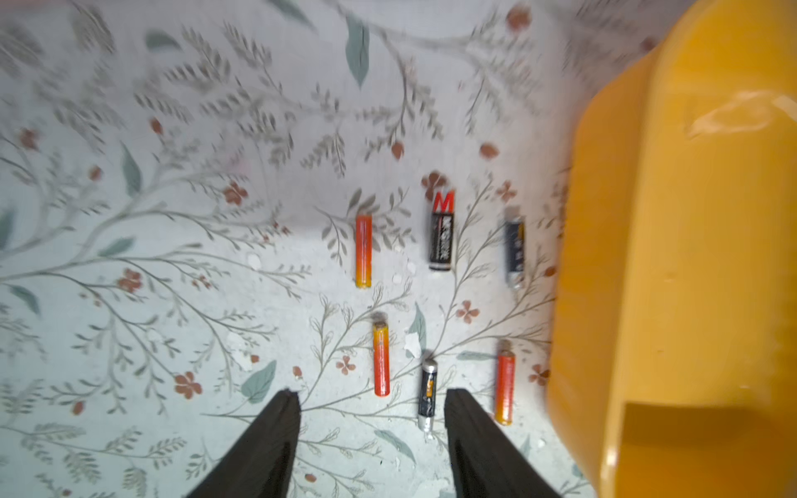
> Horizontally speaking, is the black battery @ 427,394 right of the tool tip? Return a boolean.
True
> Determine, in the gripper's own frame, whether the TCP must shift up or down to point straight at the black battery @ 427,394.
Move the gripper down.
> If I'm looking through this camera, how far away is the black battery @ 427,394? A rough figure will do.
18 cm from the camera.
